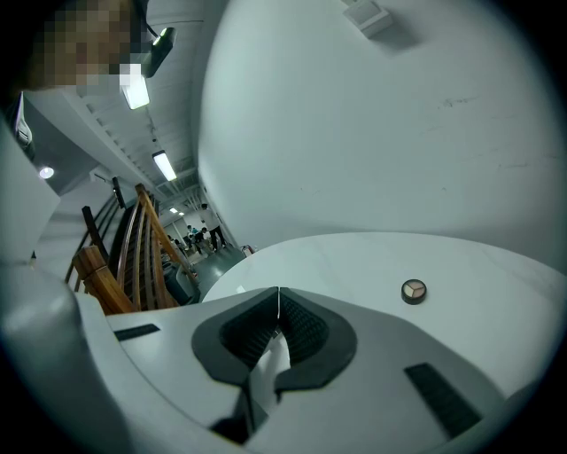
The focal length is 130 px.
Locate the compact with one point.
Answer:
(414,290)

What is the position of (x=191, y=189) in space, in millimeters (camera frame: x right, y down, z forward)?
(-2974, -1141, 3866)

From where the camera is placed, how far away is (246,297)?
8.8 centimetres

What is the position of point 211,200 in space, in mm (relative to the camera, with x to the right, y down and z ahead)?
(-1747, -570, 3063)

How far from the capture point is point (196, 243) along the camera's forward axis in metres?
3.955

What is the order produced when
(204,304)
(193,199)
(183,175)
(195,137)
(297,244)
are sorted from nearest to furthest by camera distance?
(204,304), (297,244), (195,137), (183,175), (193,199)

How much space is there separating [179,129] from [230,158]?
1.730m

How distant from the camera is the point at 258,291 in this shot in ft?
0.321

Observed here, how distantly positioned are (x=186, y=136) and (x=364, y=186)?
2.981m

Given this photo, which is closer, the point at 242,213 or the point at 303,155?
the point at 303,155

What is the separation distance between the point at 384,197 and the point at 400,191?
52 mm

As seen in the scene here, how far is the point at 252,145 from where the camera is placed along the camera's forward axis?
726mm

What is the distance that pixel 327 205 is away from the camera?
1.756ft

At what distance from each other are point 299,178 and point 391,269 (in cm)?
48.6

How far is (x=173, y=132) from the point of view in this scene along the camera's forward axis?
1.600m

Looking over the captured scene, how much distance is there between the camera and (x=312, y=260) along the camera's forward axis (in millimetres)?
447

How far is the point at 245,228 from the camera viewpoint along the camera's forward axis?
65.73 inches

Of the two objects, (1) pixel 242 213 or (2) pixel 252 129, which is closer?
(2) pixel 252 129
